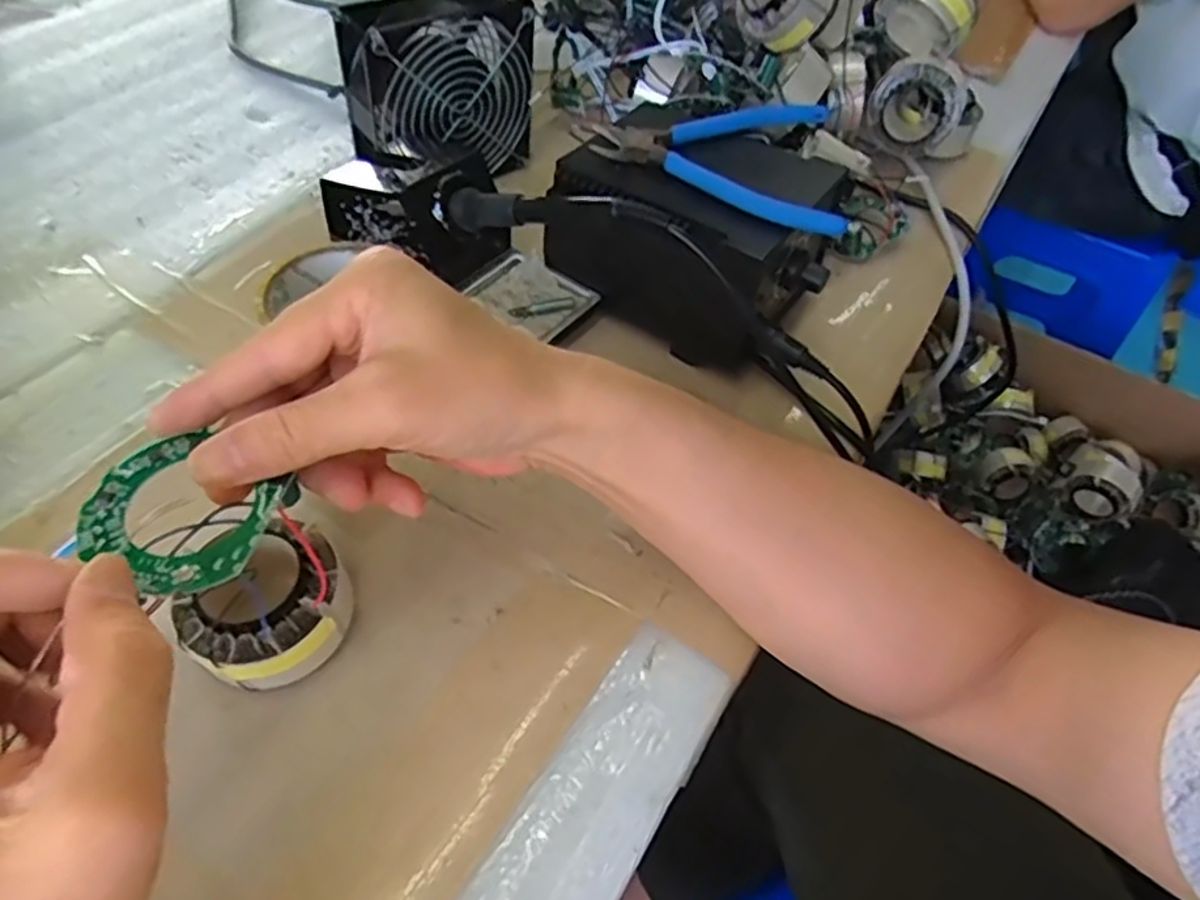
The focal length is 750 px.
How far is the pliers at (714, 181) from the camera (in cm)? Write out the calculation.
Edges: (593, 145), (850, 223)
Real span parallel to the image plane ≈ 15.6 cm
Span in the image = √((850 − 593)² + (223 − 145)²) = 269 px
Depth = focal length × real span ÷ span in the image = 750 × 15.6 ÷ 269 = 43.5 cm
